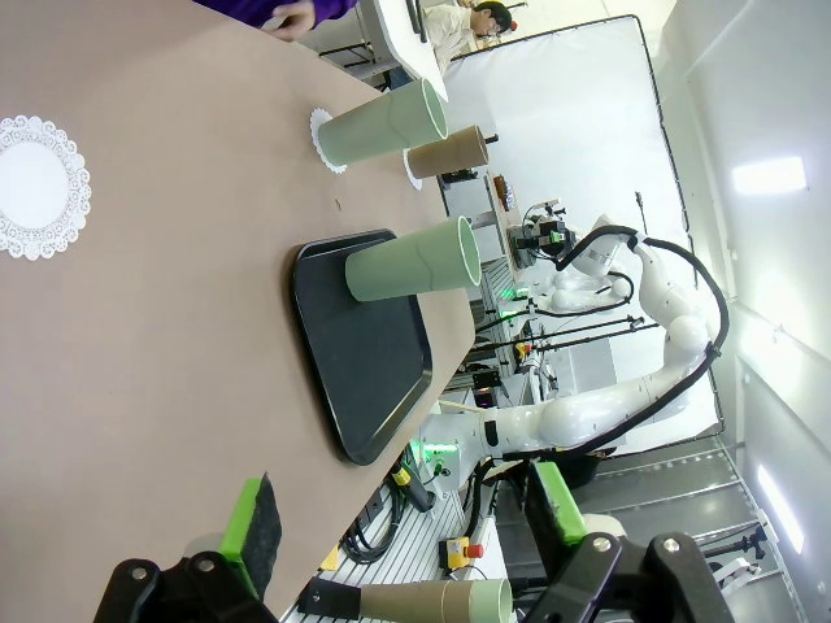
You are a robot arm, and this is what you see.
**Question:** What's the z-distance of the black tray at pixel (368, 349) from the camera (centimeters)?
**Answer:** The camera is 61.2 cm from the black tray at pixel (368, 349).

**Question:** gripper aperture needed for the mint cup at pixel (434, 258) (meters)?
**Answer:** The mint cup at pixel (434, 258): about 0.070 m.

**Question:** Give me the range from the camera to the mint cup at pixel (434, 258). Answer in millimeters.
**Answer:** It's about 537 mm away.

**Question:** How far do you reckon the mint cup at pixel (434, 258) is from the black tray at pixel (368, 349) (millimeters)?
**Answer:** I get 156 mm.

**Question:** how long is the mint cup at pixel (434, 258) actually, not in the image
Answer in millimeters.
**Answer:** It comes to about 167 mm.

